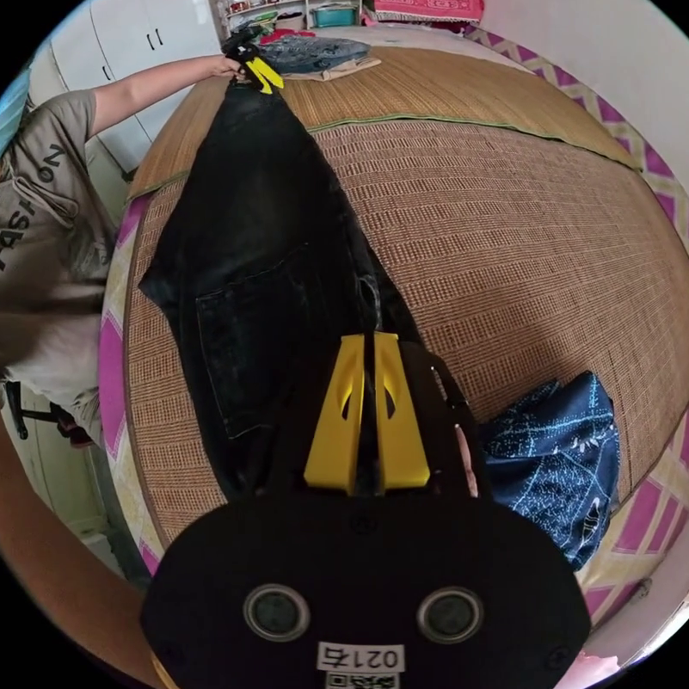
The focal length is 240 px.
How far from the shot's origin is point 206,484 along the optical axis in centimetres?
27.7

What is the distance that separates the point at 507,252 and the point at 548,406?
0.881 ft

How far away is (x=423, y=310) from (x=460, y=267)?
102mm

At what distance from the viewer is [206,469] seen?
279 mm

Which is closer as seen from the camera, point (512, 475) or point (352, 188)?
point (512, 475)

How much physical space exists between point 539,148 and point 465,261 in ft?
1.918

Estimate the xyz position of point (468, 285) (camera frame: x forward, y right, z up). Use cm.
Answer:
(33.5, 18.8, 9.1)

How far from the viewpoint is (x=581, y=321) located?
32.1cm

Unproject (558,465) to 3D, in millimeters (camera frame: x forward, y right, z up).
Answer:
(209, 264, -157)

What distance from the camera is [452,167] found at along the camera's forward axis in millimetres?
386

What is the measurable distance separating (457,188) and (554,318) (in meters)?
0.300

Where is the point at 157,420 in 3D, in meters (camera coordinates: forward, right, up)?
(0.302, -0.285, -0.113)

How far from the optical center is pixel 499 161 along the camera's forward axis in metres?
0.393

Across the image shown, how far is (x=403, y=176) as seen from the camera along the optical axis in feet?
1.238

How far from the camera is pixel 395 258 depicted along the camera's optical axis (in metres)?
0.342

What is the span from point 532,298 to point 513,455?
10.44 inches

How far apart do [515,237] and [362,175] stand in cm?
30.5

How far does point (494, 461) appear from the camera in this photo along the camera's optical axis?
0.731 ft

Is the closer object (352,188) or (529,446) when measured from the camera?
(529,446)

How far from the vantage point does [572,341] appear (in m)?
0.313
